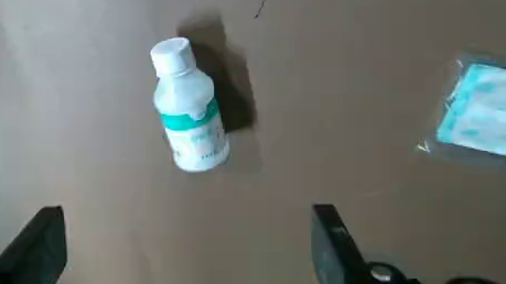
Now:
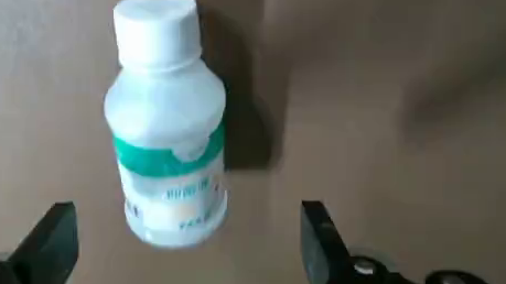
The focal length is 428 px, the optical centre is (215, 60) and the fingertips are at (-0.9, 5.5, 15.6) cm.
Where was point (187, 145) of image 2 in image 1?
[195, 111]
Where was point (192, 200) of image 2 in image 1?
[205, 142]
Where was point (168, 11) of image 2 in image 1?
[175, 47]
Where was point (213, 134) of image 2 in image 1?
[209, 104]
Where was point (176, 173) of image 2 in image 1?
[193, 127]
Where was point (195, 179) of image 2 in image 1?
[204, 130]
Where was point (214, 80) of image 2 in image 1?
[205, 77]
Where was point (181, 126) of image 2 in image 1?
[190, 101]
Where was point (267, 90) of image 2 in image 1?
[238, 80]
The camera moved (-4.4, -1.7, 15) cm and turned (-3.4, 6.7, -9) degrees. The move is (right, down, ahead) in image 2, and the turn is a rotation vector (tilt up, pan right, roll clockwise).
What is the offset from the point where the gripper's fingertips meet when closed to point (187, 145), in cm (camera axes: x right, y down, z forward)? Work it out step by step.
Same point in image 1: (195, 111)
Lens distortion: small
Corrected for the turn = (195, 111) rotated by (3.4, -6.7, 9) degrees = (139, 78)
Parallax in y = 78 − 145 = -67 px
Pixels from centre = 78 − 60 = 18 px
Depth = (focal length × move down − pixels from centre × move ahead) / parallax = (428 × (-1.7) − 18 × 15) / (-67) = (-727.6 − 270) / (-67) = -997.6 / (-67) = 14.9 cm
Right of the camera = (x − centre x) × depth / focal length = (187 − 215) × 14.9 / 428 = -1.0 cm
Down from the camera = (y − centre y) × depth / focal length = (145 − 60) × 14.9 / 428 = 3.0 cm
Offset = (right, down, depth) − fingertips = (-1.0, 3.0, 14.9) − (-0.9, 5.5, 15.6) = (-0.1, -2.5, -0.7) cm
Between the fingers? no
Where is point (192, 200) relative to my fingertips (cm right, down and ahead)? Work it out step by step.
Same point in image 1: (205, 142)
Lens distortion: small
Corrected for the turn = (205, 142) rotated by (3.4, -6.7, 9) degrees = (144, 110)
Parallax in y = 110 − 200 = -90 px
Pixels from centre = 110 − 60 = 50 px
Depth = (focal length × move down − pixels from centre × move ahead) / parallax = (428 × (-1.7) − 50 × 15) / (-90) = (-727.6 − 750) / (-90) = -1477.6 / (-90) = 16.4 cm
Right of the camera = (x − centre x) × depth / focal length = (192 − 215) × 16.4 / 428 = -0.9 cm
Down from the camera = (y − centre y) × depth / focal length = (200 − 60) × 16.4 / 428 = 5.4 cm
Offset = (right, down, depth) − fingertips = (-0.9, 5.4, 16.4) − (-0.9, 5.5, 15.6) = (0.0, -0.1, 0.8) cm
Between the fingers? maybe
